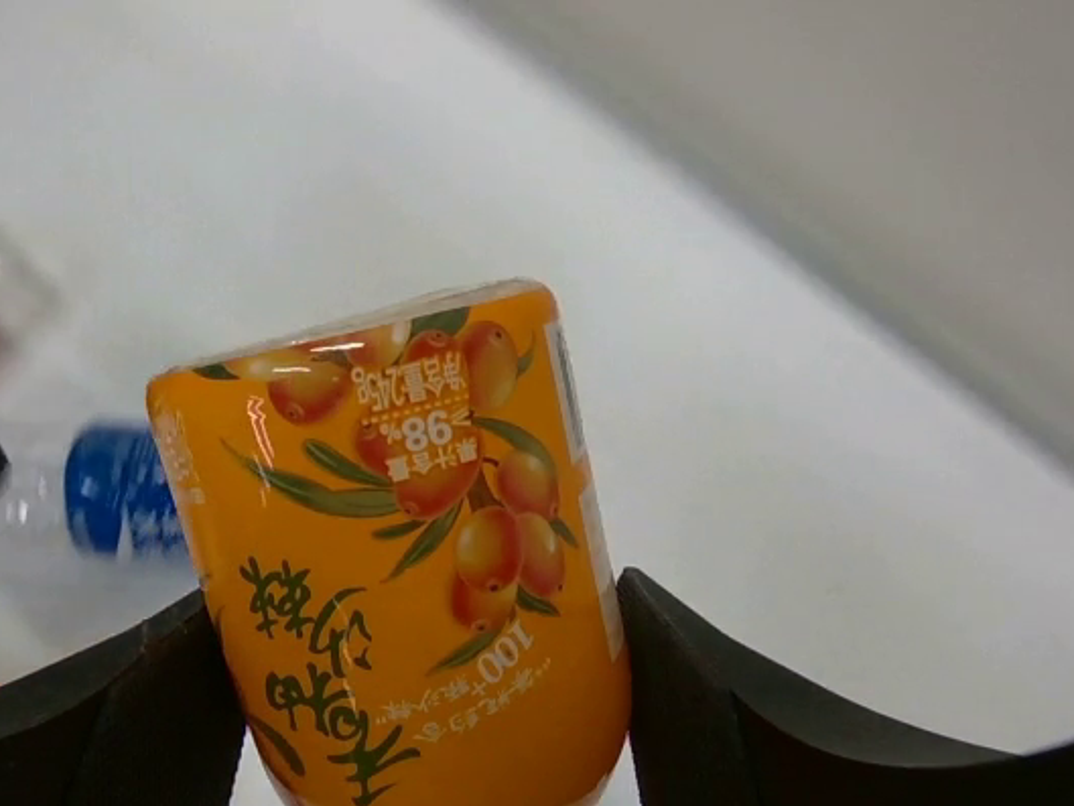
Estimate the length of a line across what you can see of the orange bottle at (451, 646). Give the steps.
Physical size ≈ 5.4 cm
Edge pixels: (239, 695), (615, 610)
Apparent size = sqrt((615 - 239)^2 + (695 - 610)^2) = 385 px
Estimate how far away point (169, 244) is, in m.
0.463
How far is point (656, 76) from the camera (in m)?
0.490
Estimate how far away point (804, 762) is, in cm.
6.3
